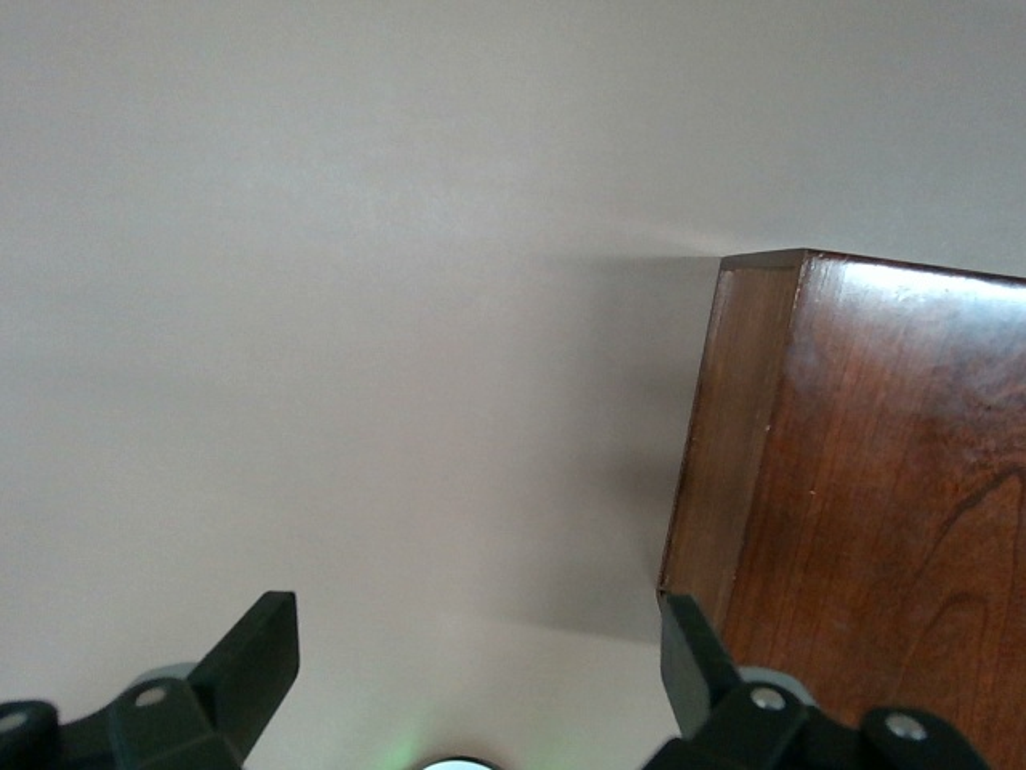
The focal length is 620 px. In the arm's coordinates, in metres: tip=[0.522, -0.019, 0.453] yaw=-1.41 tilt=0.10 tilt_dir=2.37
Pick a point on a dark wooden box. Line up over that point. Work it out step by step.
Dark wooden box: at (850, 525)
Going straight down, the gripper lands at: (544, 387)
Gap right in the picture: about 0.206 m
Gap up in the picture: about -0.064 m
Picture right, in the arm's axes = (cos(yaw), sin(yaw)) = (cos(-1.41), sin(-1.41)) = (0.160, -0.987)
Picture up, in the arm's axes = (-sin(yaw), cos(yaw)) = (0.987, 0.160)
Move = gap right * picture right + gap up * picture up = 0.206 * (0.160, -0.987) + (-0.064) * (0.987, 0.160) = (-0.030, -0.214) m
Target = tip + move = (0.522, -0.019) + (-0.030, -0.214) = (0.492, -0.233) m
Length of the move = sqrt((-0.030)^2 + (-0.214)^2) = 0.216 m
Lined up already (within 0.02 m)? 0.216 >= 0.02, so no
